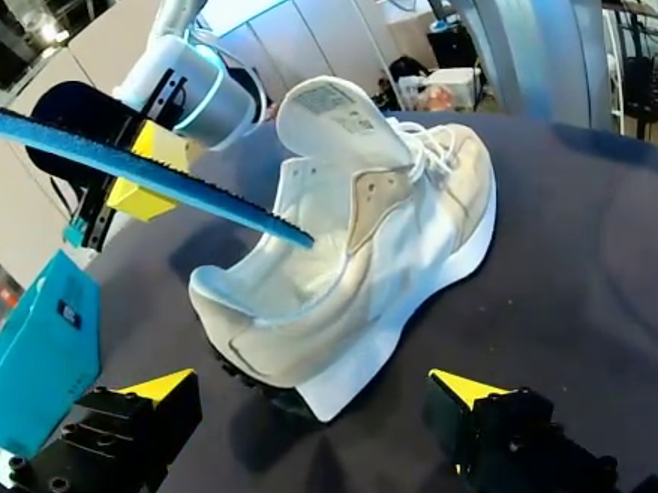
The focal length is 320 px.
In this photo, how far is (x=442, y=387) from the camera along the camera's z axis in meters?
0.093

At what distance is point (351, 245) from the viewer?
165 millimetres

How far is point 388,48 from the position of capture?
2536 millimetres

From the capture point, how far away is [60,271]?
464mm

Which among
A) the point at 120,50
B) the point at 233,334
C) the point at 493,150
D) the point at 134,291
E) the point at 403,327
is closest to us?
the point at 233,334

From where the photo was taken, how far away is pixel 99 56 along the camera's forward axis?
1.406 metres

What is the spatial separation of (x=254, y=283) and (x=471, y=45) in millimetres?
2576

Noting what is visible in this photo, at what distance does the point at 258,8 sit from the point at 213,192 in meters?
2.008

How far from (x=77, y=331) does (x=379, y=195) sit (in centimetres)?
50.7

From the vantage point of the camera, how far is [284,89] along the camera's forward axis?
7.012ft

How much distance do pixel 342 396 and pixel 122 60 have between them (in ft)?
7.658

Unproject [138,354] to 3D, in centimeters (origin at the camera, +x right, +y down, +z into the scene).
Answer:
(-25.0, 14.1, 34.6)

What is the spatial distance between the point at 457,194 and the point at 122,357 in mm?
453

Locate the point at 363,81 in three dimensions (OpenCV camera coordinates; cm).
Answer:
(32.3, -148.2, 257.0)

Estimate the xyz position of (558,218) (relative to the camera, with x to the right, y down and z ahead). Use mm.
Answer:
(197, -26, 219)

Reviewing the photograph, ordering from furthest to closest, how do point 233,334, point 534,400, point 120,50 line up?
1. point 120,50
2. point 233,334
3. point 534,400

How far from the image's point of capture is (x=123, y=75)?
1.565m

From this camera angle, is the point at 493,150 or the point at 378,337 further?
the point at 493,150

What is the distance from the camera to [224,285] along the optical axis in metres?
0.165

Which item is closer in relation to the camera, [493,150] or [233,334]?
[233,334]

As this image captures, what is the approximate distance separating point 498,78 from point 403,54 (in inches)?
97.13

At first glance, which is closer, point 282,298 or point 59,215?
point 282,298

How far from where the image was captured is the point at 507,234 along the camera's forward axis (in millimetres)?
236
